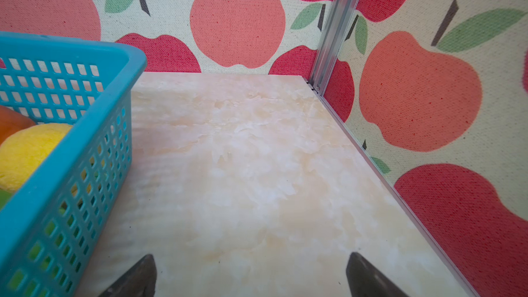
Query: In which direction and by how much should the end effector translate sideways to align with the basket seen at (58, 79)?
Result: Best guess: 18.6 centimetres to the left.
Query: From the gripper's perspective, how far above or below its aim is the basket seen at (58, 79)?
Result: Roughly 6.1 centimetres up.
Query: how far forward must the claw go to be level with the basket seen at (58, 79)
Result: I'd say 14.1 centimetres.
